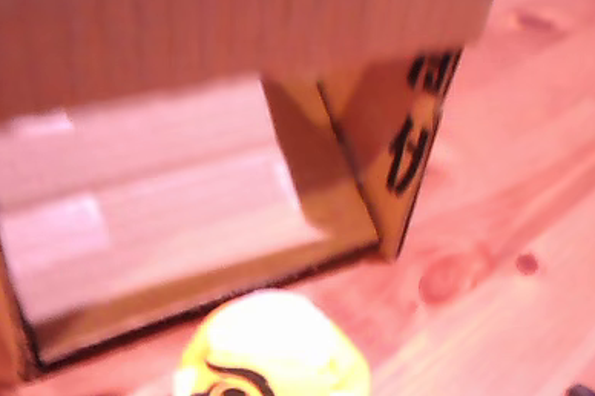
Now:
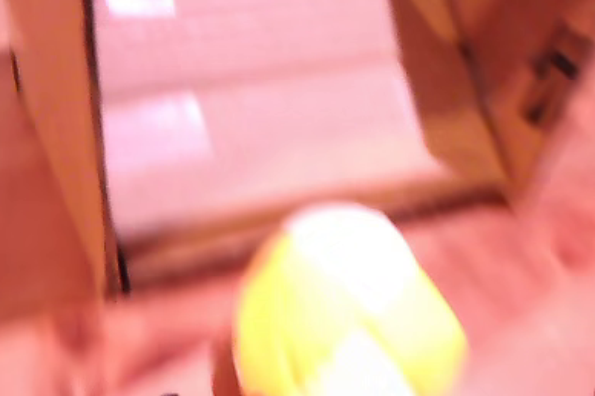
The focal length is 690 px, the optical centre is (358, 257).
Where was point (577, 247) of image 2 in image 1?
[442, 287]
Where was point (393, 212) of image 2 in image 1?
[279, 276]
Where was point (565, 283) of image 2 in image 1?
[430, 319]
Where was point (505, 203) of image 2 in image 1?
[379, 254]
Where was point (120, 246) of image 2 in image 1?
[31, 333]
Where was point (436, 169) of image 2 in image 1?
[316, 236]
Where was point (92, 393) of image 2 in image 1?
out of view
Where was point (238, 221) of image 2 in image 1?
[139, 298]
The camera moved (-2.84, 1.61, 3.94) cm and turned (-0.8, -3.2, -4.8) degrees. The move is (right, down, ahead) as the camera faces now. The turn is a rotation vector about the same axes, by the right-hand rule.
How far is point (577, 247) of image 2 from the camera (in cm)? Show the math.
Match in image 1: (442, 287)
Lens distortion: small
Corrected for the turn = (442, 287) rotated by (0.8, 3.2, 4.8) degrees = (479, 286)
Disparity in x = 479 - 577 = -98 px
Pixels from centre = 479 - 358 = 121 px
Depth = (focal length * move right - pixels from centre * move ahead) / disparity = (690 * (-2.84) - 121 * 3.94) / (-98) = (-1959.6 - 476.74) / (-98) = -2436.34 / (-98) = 24.9 cm
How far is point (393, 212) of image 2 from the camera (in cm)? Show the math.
Match in image 1: (279, 276)
Lens distortion: small
Corrected for the turn = (279, 276) rotated by (0.8, 3.2, 4.8) degrees = (317, 261)
Disparity in x = 317 - 393 = -76 px
Pixels from centre = 317 - 358 = -41 px
Depth = (focal length * move right - pixels from centre * move ahead) / disparity = (690 * (-2.84) - (-41) * 3.94) / (-76) = (-1959.6 - (-161.54)) / (-76) = -1798.06 / (-76) = 23.7 cm
